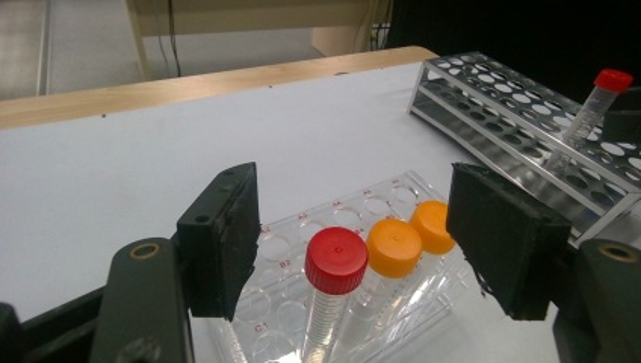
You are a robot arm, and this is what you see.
camera-to-red cap near <337, 262> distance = 0.10 m
farther one between the surface at <59, 274> and the surface at <156, 162> = The surface at <156, 162>
estimated 3D distance, the surface at <59, 274> to the surface at <470, 26> = 1.33 m
